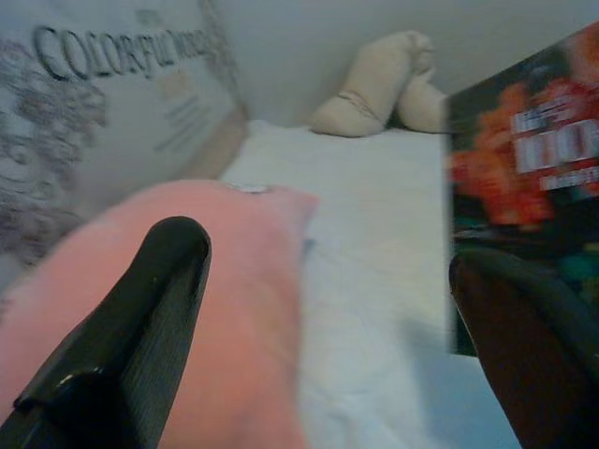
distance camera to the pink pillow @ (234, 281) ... 298 mm
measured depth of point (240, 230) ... 359 mm
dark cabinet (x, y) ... can't see any dark cabinet
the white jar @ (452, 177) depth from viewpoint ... not in view
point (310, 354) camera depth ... 390 mm
